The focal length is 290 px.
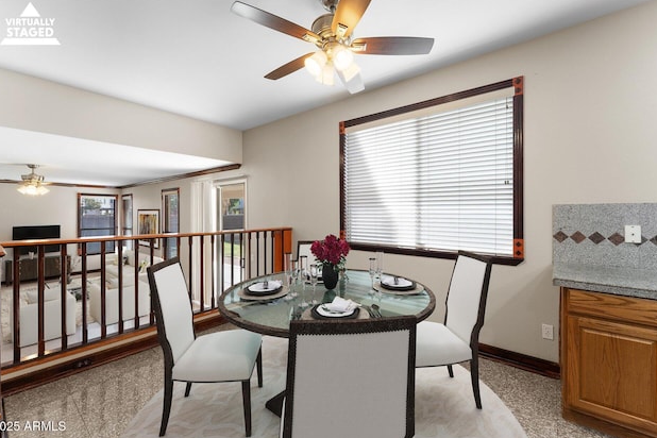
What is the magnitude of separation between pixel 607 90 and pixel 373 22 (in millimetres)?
1683

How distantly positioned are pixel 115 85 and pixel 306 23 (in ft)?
7.25

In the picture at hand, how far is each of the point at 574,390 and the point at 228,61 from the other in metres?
3.46

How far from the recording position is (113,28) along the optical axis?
2053 mm

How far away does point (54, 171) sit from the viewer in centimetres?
570

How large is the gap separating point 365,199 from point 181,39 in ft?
7.31

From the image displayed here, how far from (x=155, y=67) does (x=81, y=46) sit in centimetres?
51

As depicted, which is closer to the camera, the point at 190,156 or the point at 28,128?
the point at 28,128

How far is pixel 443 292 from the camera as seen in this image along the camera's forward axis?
2745 mm

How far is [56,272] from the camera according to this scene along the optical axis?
7259 mm

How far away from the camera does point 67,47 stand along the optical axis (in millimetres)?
2292

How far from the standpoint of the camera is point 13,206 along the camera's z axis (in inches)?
279

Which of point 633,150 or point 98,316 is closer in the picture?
point 633,150

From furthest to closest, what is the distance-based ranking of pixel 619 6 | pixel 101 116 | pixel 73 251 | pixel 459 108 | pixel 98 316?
pixel 73 251, pixel 98 316, pixel 101 116, pixel 459 108, pixel 619 6

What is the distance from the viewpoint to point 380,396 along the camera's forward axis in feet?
3.11

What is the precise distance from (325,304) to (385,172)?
1.95 meters

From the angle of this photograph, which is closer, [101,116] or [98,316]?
[101,116]

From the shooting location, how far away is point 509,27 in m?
2.09

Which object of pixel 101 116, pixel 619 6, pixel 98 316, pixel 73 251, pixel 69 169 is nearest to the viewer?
pixel 619 6

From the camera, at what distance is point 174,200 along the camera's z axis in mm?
6499

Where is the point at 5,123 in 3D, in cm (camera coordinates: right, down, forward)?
(-292, -86, 263)

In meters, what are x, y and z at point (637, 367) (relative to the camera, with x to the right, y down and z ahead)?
(1.63, 0.78, 1.50)

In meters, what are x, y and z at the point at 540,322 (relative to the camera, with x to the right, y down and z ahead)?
(1.65, 0.81, 2.23)
